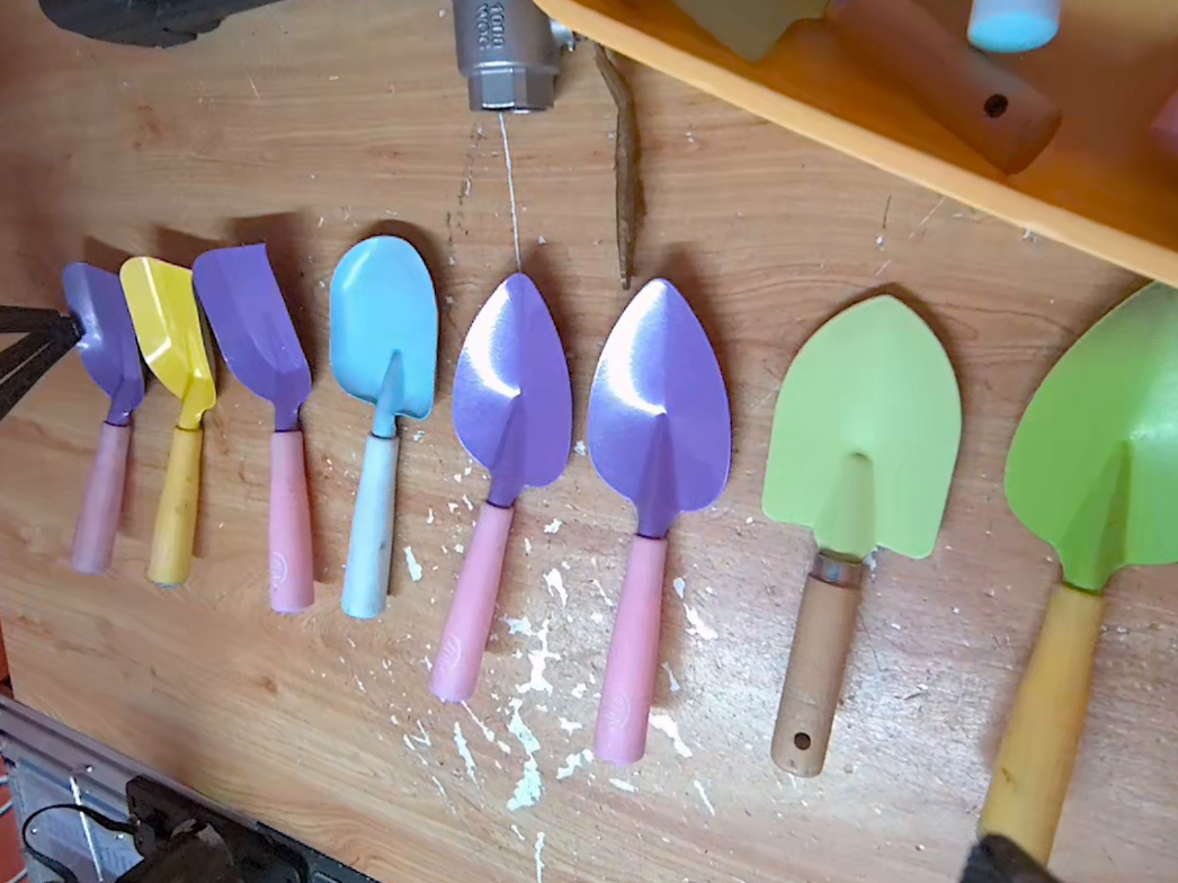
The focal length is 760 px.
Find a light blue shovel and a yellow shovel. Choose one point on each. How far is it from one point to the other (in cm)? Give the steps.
Light blue shovel: pixel (385, 323), depth ≈ 40.9 cm
Yellow shovel: pixel (160, 286), depth ≈ 46.0 cm
Difference across the image ≈ 15.4 cm
Depth difference = 46.0 − 40.9 = 5.1 cm
Straight-line distance = √(difference across the image² + depth difference²) = √(15.4² + 5.1²) = 16.2 cm
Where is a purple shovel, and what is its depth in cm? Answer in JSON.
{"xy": [662, 427], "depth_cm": 35.2}
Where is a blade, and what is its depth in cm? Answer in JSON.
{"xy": [234, 282], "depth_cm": 42.7}
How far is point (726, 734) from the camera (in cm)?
37.7
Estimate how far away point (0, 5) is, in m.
0.503
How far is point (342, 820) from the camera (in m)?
0.527
